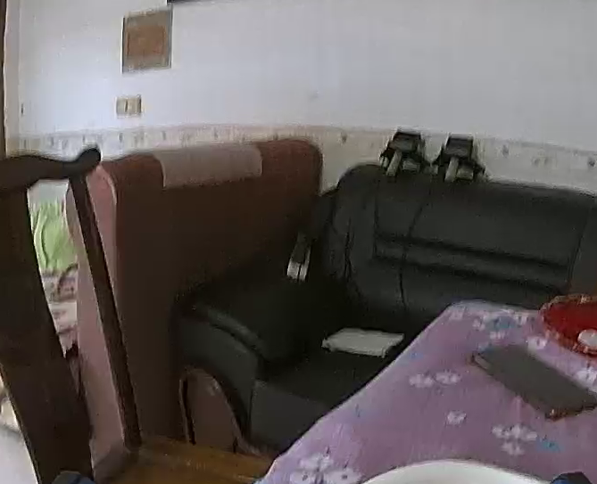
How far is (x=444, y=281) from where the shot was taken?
1612mm

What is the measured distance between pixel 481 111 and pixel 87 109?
6.385 ft

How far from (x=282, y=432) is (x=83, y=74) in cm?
220.7

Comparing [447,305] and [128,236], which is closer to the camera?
[128,236]

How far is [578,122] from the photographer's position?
1623 mm

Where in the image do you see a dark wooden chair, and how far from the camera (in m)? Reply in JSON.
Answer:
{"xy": [4, 325], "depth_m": 0.657}

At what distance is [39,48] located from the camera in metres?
2.78

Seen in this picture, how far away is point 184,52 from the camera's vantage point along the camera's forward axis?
2.32m

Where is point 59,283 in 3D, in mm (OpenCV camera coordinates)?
(-953, 144, 2042)

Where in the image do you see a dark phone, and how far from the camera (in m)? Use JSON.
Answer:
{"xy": [535, 381], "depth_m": 0.572}

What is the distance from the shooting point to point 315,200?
2039 mm

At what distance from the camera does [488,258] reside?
1582 millimetres

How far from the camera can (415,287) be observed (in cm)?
164.2

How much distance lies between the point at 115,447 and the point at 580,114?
165.3cm

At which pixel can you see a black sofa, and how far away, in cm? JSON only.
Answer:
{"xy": [504, 263], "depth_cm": 155.9}

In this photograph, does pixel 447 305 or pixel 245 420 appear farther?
pixel 447 305

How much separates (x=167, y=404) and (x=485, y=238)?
41.57 inches

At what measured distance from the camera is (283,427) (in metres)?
1.31

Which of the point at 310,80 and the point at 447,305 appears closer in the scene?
the point at 447,305

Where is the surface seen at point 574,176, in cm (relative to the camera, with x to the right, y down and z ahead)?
(90.8, -24.1, 166.1)
